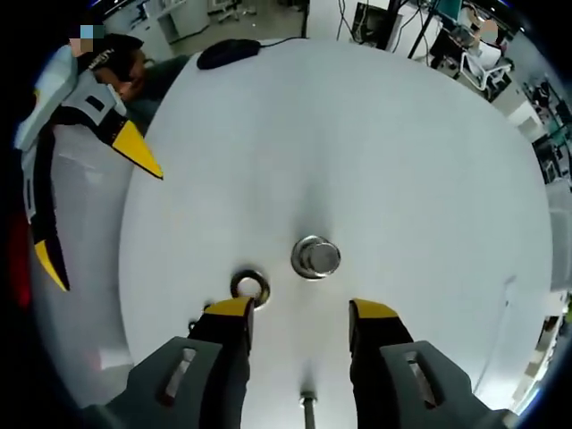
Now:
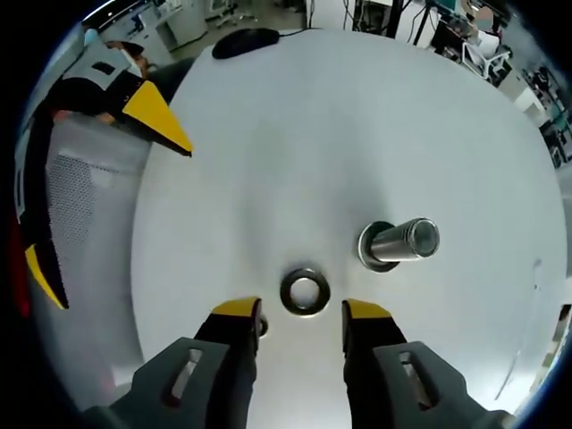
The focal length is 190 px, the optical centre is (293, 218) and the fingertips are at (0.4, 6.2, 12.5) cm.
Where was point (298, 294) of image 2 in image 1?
[244, 291]
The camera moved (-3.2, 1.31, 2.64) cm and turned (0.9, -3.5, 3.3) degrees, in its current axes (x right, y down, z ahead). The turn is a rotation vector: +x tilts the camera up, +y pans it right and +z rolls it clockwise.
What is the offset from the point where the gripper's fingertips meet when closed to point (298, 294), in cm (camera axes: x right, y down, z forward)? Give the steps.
Same point in image 1: (244, 291)
Lens distortion: too large to triangulate
Depth ~ 12.6 cm
Right of the camera ~ 0.3 cm
Down from the camera ~ 5.4 cm
Offset = (right, down, depth) - fingertips = (0.3, 5.4, 12.6) - (0.4, 6.2, 12.5) = (-0.1, -0.8, 0.1) cm
Would the fingertips close on that exact spot? yes
